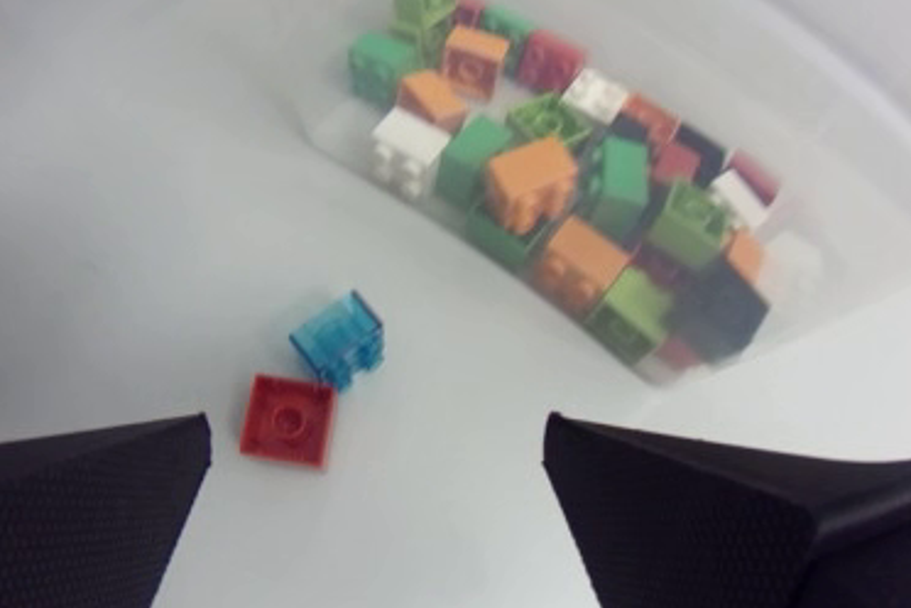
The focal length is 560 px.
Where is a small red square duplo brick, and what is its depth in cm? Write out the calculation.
Location: (290, 413)
Endpoints: (245, 412), (330, 427)
Apparent size = √((330 − 245)² + (427 − 412)²) = 86 px
Actual size ≈ 3.3 cm
Depth = focal length × actual size ÷ apparent size = 560 × 3.3 ÷ 86 = 21.5 cm
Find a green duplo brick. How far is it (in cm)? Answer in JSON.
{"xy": [628, 322], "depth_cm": 20.7}
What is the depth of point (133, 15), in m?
0.349
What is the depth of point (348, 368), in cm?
21.3
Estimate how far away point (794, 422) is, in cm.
21.7
